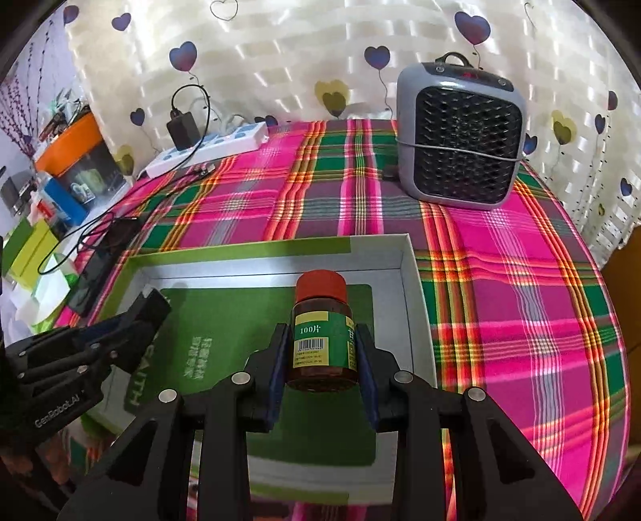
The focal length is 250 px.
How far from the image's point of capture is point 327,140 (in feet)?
1.091

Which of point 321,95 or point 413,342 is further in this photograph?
point 321,95

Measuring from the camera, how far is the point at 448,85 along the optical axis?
0.401 feet

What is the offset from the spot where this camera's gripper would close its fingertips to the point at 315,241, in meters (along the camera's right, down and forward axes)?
(-0.003, -0.054, 0.025)

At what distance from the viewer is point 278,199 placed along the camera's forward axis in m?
0.247

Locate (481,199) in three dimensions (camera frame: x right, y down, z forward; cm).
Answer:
(14.5, -6.2, 17.9)

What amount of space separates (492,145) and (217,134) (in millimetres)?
435

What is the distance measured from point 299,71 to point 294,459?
1.606 feet

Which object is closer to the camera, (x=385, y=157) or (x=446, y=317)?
(x=446, y=317)

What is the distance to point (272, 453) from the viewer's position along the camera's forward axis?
0.355ft

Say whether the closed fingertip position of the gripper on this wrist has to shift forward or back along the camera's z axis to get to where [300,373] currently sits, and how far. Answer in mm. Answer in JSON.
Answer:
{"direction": "back", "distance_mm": 36}

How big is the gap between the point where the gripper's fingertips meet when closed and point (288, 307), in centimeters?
4.4

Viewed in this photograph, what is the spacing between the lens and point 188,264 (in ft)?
0.601

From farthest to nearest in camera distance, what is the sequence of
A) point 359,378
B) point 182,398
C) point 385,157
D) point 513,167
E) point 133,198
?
1. point 133,198
2. point 385,157
3. point 513,167
4. point 359,378
5. point 182,398

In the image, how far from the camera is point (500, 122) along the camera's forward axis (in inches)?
4.91

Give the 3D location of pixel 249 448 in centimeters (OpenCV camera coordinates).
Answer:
(-4.0, 10.4, 11.1)

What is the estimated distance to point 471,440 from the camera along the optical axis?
4.8 centimetres

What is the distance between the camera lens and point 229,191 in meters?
0.277

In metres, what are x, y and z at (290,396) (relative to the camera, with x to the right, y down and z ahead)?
(-0.017, 0.074, 0.129)

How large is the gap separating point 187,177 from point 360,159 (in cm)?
27.2

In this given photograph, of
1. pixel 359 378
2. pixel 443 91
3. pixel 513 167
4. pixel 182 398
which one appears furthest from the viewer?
pixel 513 167

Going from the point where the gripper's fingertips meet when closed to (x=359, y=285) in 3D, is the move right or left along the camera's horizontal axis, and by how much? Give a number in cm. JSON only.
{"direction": "right", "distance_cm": 2.6}

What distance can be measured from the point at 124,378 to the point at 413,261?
235mm

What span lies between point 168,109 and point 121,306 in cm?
46.3

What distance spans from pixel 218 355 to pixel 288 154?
279mm

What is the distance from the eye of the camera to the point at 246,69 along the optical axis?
1.031ft

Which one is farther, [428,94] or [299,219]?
[299,219]
